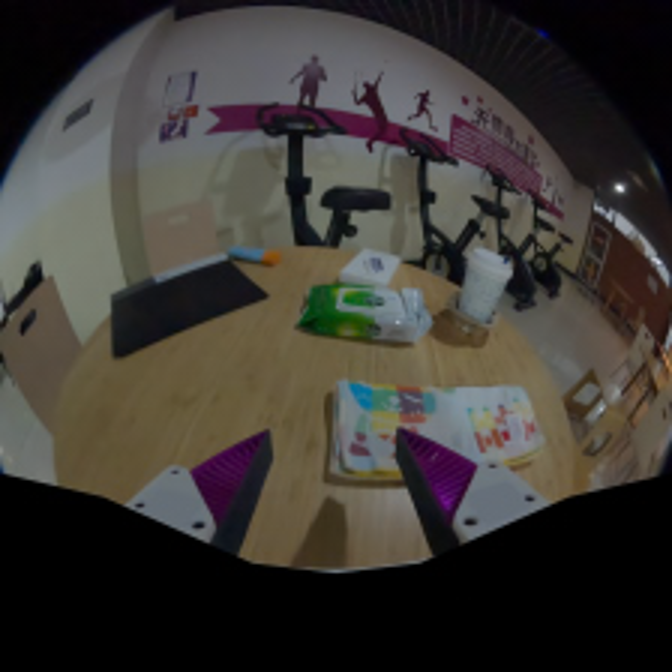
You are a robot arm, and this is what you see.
Prompt: Pushing the white packet near (373, 268) over toward the white cup: left or right, camera view?
Response: right

Prompt: Put a dot at the midpoint of the green wipes pack and the white cup: is the green wipes pack to the dot's right or left?
Response: left

Prompt: If a sensor reports each object's distance from the lens in meters, which reading would be higher, the white cup or the white packet near (373, 268)?
Response: the white packet

